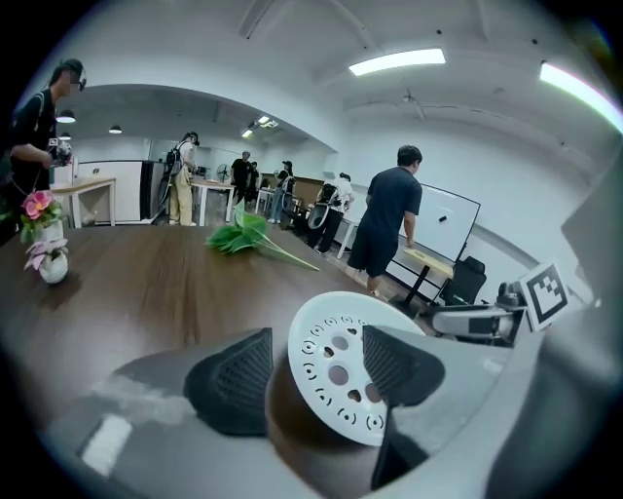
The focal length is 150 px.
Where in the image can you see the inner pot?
(311, 430)

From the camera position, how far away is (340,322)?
230mm

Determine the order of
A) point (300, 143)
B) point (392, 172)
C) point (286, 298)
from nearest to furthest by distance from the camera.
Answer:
1. point (286, 298)
2. point (392, 172)
3. point (300, 143)

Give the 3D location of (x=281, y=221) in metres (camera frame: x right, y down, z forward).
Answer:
(-0.929, -0.869, 3.757)

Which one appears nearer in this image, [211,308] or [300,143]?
[211,308]

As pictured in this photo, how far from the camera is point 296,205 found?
3.695 metres

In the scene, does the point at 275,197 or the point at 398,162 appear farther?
the point at 275,197

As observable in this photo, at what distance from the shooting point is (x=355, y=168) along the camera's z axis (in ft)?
9.130

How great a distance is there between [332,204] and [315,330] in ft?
7.055

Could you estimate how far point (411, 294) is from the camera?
5.668ft

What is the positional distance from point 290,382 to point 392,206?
122.2cm

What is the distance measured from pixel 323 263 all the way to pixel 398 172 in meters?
1.098

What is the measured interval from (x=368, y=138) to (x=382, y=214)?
2529 mm

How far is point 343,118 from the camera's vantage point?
2497 millimetres

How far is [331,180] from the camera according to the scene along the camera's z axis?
10.863 ft

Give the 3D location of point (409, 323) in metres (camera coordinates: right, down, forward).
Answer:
(0.159, 0.118, 0.216)

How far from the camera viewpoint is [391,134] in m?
2.124

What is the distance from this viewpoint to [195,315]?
0.160 m
